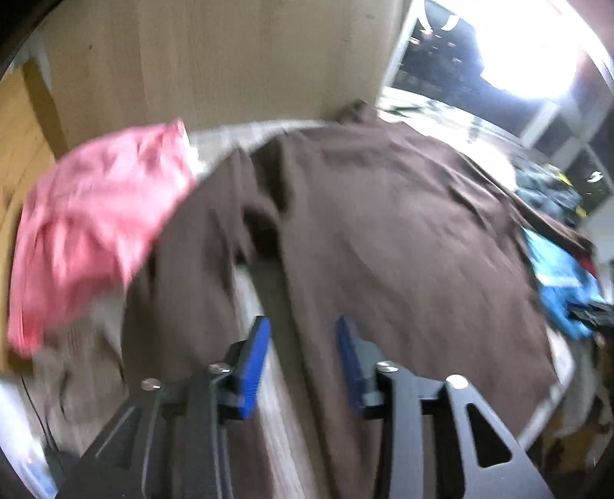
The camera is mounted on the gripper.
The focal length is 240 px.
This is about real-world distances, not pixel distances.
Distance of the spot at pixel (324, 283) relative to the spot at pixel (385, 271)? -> 6.3 cm
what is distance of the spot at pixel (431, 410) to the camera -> 6.2 cm
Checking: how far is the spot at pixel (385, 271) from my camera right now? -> 22.2 cm
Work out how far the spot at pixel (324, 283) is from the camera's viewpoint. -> 21.0 cm
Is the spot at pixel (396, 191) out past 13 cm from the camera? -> yep
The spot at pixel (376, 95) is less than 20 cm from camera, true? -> nope
